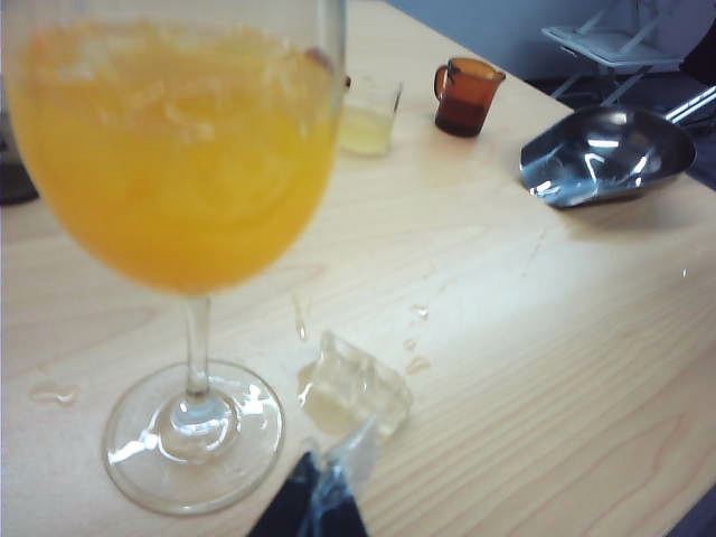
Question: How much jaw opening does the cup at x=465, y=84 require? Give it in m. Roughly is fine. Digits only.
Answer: 0.06

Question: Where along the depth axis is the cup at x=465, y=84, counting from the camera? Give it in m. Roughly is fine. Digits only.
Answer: 0.50

